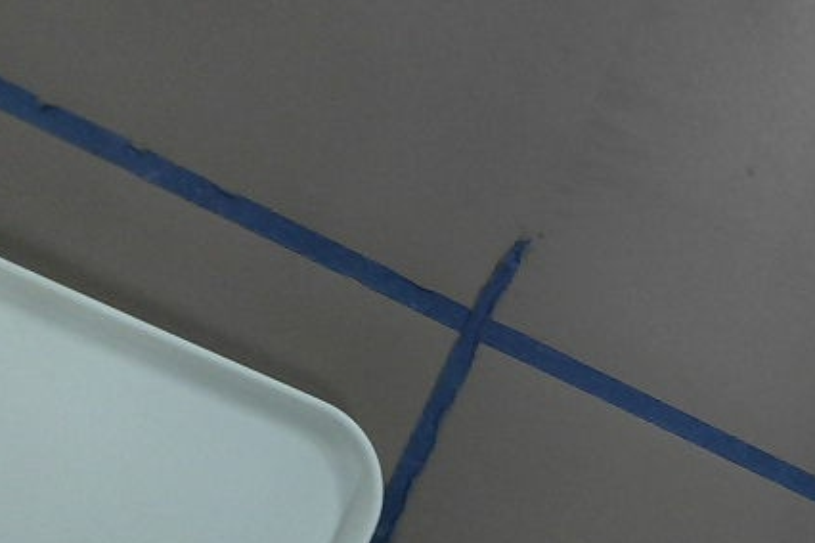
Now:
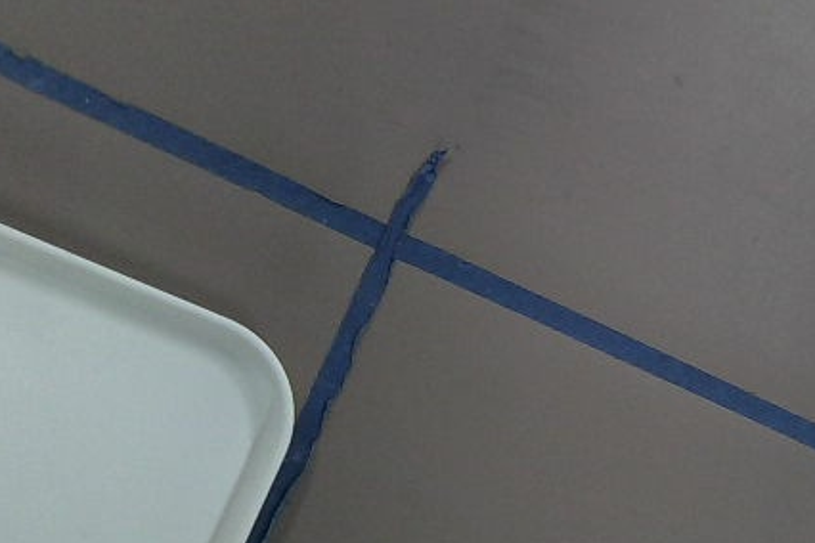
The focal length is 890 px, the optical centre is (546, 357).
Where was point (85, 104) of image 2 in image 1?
[196, 193]
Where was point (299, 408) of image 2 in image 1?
[386, 485]
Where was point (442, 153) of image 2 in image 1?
[526, 242]
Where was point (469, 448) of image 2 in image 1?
[543, 525]
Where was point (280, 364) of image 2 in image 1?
[370, 444]
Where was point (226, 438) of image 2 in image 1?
[317, 514]
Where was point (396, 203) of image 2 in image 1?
[482, 289]
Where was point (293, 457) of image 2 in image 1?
[378, 533]
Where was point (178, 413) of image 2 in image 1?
[273, 490]
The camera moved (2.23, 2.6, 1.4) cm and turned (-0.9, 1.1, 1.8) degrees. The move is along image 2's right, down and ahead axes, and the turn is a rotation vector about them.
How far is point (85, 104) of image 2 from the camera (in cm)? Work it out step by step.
Same point in image 1: (196, 193)
Lens distortion: small
Without the rotation = (196, 193) rotated by (0.9, -1.1, -1.8) degrees = (170, 189)
Disparity in x = 170 − 85 = 85 px
Pixels from centre = 170 − 546 = -376 px
Depth = (focal length × move right − pixels from centre × move ahead) / disparity = (890 × 2.23 − (-376) × 1.4) / 85 = (1984.7 − (-526.4)) / 85 = 2511.1 / 85 = 29.5 cm
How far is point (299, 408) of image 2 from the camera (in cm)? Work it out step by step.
Same point in image 1: (386, 485)
Lens distortion: small
Without the rotation = (386, 485) rotated by (0.9, -1.1, -1.8) degrees = (373, 476)
Disparity in x = 373 − 299 = 74 px
Pixels from centre = 373 − 546 = -173 px
Depth = (focal length × move right − pixels from centre × move ahead) / disparity = (890 × 2.23 − (-173) × 1.4) / 74 = (1984.7 − (-242.2)) / 74 = 2226.9 / 74 = 30.1 cm
